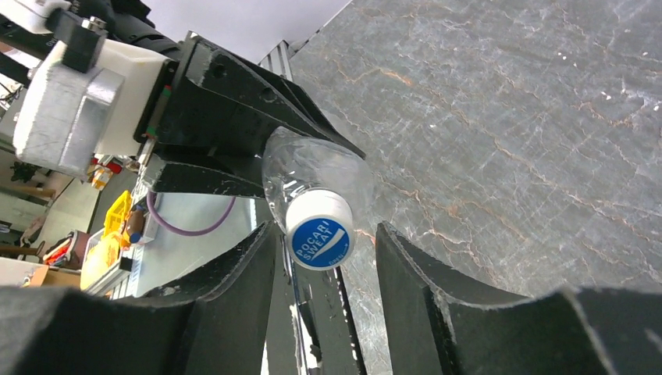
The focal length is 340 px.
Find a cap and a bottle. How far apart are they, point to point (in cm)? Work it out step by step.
Cap: pixel (318, 216), depth: about 13.8 cm
Bottle: pixel (318, 183), depth: about 16.5 cm
Gap across the image: about 1.4 cm
Depth gap = 16.5 - 13.8 = 2.7 cm
Distance = sqrt(gap across the image^2 + depth gap^2) = sqrt(1.4^2 + 2.7^2) = 3.0 cm
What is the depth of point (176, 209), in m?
0.702
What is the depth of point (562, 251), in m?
0.247
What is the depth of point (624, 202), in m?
0.235
